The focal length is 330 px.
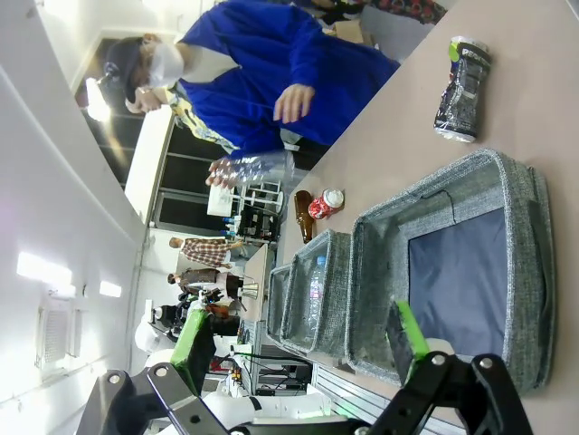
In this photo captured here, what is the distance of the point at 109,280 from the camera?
12.795ft

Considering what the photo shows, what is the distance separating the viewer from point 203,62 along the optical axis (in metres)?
0.797

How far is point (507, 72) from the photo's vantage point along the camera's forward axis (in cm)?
30.1

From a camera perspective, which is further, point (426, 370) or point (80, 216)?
point (80, 216)

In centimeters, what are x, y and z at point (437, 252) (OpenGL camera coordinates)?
(19.4, -3.7, -40.4)

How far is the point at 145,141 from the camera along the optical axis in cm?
460.1

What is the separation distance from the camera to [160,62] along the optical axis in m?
0.724

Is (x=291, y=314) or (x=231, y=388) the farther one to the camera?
(x=231, y=388)

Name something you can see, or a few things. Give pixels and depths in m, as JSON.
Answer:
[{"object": "black can", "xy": [462, 88], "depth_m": 0.332}]

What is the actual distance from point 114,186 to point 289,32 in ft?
12.498

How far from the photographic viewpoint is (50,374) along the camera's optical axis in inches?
85.05

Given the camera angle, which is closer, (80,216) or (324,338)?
(324,338)

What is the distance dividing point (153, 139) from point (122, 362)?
3.454m

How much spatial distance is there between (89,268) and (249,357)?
2.322m

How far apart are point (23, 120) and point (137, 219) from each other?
329.8 centimetres

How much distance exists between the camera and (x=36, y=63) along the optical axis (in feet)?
5.228

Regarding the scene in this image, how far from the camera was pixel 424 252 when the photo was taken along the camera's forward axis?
0.431 metres

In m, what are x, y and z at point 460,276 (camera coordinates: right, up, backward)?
(0.204, -0.062, -0.354)
